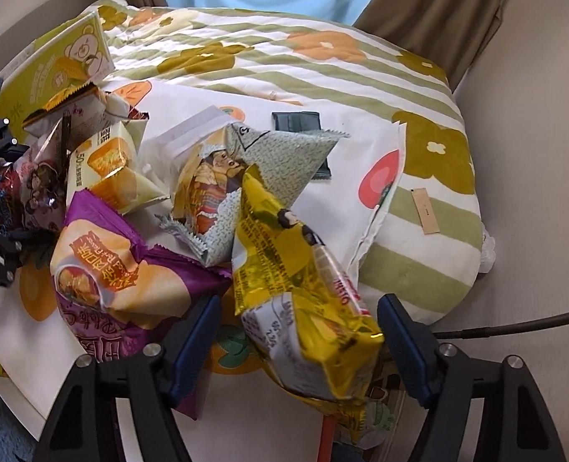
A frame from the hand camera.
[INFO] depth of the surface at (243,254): 0.106 meters
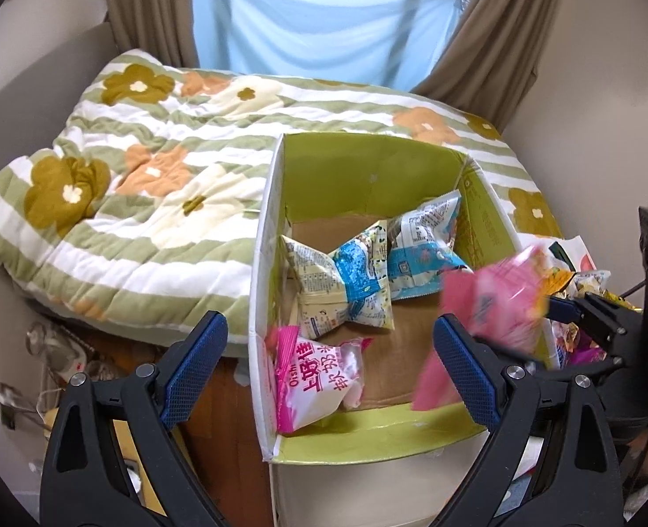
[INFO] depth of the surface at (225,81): 0.831 meters
